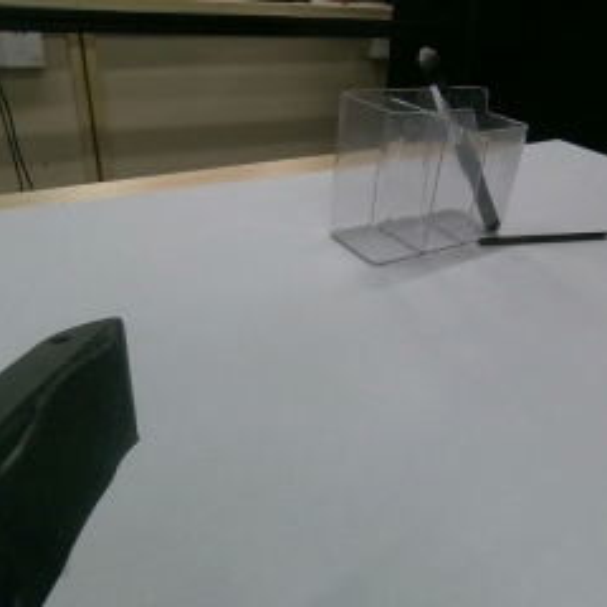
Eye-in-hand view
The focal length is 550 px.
[request] Range to the makeup brush?
[reply] 0.377 metres.
[request] How far are the organizer at (428, 160) and the makeup brush at (428, 56) from each other?
[reply] 0.088 metres.
[request] Please report the distance between the lens and the organizer.
[reply] 0.342 metres.
